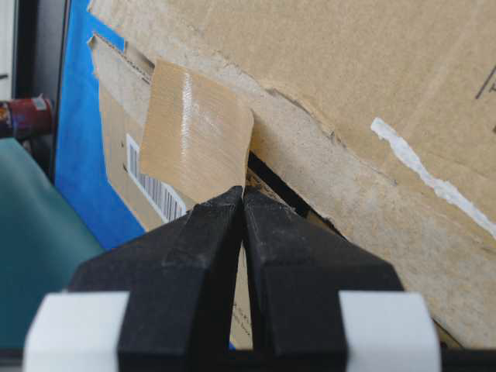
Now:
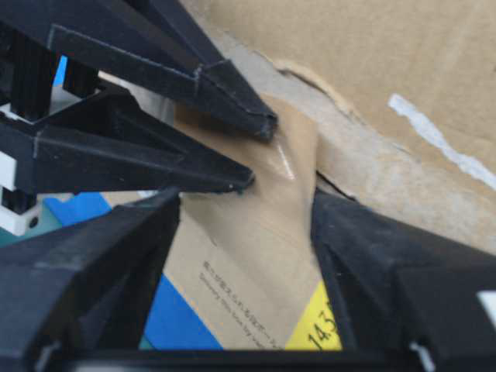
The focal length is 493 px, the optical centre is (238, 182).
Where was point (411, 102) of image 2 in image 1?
[392, 126]
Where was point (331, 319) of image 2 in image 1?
hidden
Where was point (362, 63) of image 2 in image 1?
[347, 86]
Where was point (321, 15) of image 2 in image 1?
[311, 39]
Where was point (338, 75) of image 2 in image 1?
[326, 98]
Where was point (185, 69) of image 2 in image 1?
moved
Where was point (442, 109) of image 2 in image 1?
[420, 133]
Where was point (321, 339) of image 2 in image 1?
hidden
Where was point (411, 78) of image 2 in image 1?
[392, 102]
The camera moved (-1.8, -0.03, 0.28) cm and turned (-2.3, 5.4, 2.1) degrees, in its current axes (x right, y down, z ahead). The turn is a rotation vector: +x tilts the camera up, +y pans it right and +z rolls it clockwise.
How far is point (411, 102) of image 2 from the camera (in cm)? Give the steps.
Same point in image 1: (392, 126)
Lens distortion: small
With the camera's turn undone = (392, 126) rotated by (2.3, -5.4, -2.1) degrees = (341, 103)
Shift in x = 341 − 411 = -70 px
Pixels from centre = 341 − 238 = 103 px
Depth = (focal length × move right − pixels from centre × move ahead) / shift = (493 × (-1.8) − 103 × 0.28) / (-70) = (-887.4 − 28.84) / (-70) = -916.24 / (-70) = 13.1 cm
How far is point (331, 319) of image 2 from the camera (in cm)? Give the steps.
Same point in image 1: hidden, so can't triangulate
Depth ≈ 16.6 cm
